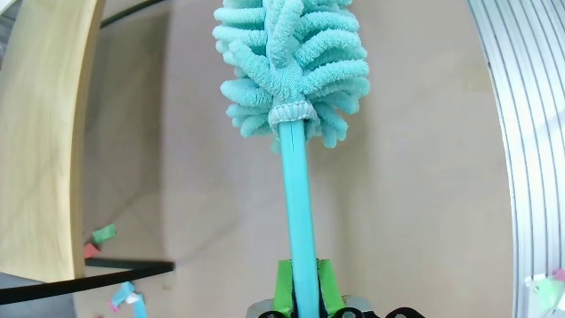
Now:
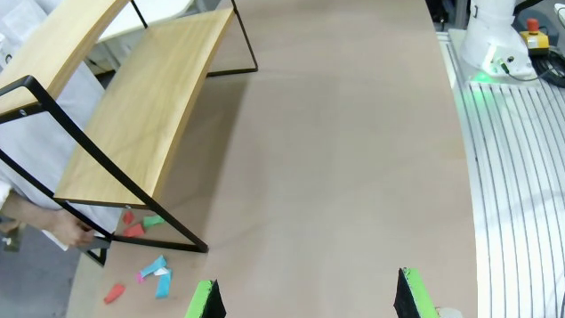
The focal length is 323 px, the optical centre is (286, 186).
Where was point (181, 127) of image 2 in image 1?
[76, 151]
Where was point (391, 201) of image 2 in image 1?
[401, 165]
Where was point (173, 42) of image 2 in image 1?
[51, 5]
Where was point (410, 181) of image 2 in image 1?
[423, 131]
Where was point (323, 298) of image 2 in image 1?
hidden
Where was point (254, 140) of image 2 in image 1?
[196, 97]
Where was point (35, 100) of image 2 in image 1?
out of view
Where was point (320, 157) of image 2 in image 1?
hidden
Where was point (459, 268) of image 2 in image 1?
[493, 249]
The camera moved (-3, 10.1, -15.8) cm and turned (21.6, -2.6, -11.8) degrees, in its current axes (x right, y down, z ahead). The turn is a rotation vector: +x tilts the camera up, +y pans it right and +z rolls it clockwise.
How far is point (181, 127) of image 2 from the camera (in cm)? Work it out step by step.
Same point in image 1: (76, 151)
Lens distortion: too large to triangulate
Depth ≈ 40.2 cm
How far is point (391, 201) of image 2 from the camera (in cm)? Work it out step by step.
Same point in image 1: (401, 165)
Lens distortion: small
Without the rotation = (401, 165) rotated by (-21.6, 2.6, 11.8) degrees = (415, 319)
Parallax in y = 319 - 201 = 118 px
Pixels from centre = 319 - 186 = 133 px
Depth = (focal length × move down - pixels from centre × move ahead) / parallax = (323 × 10.1 - 133 × (-15.8)) / 118 = (3262.3 - (-2101.4)) / 118 = 5363.7 / 118 = 45.5 cm
